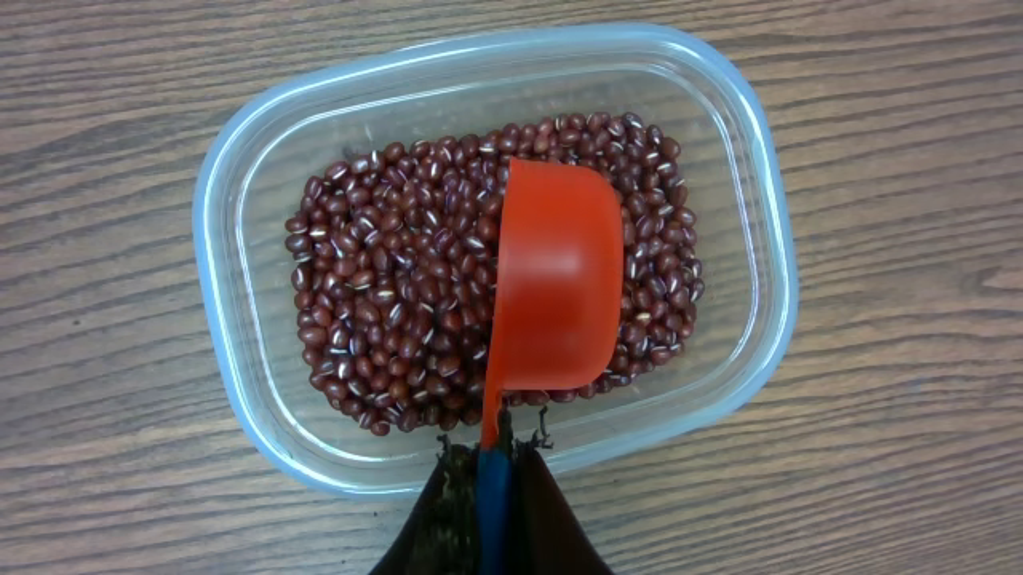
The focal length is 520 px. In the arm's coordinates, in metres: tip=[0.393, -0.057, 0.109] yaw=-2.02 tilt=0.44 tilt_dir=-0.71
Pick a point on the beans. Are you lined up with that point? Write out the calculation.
Beans: at (384, 304)
Going straight down, the gripper lands at: (481, 398)
Gap right in the picture ~ -0.030 m
Gap up in the picture ~ 0.029 m
Picture right, in the arm's axes = (cos(yaw), sin(yaw)) = (cos(-2.02), sin(-2.02)) = (-0.434, -0.901)
Picture up, in the arm's axes = (-sin(yaw), cos(yaw)) = (0.901, -0.434)
Move = gap right * picture right + gap up * picture up = -0.030 * (-0.434, -0.901) + 0.029 * (0.901, -0.434) = (0.039, 0.014) m
Target = tip + move = (0.393, -0.057) + (0.039, 0.014) = (0.432, -0.043) m
Length of the move = sqrt(0.039**2 + 0.014**2) = 0.041 m
Lined up (within 0.02 m)? 0.041 >= 0.02, so no
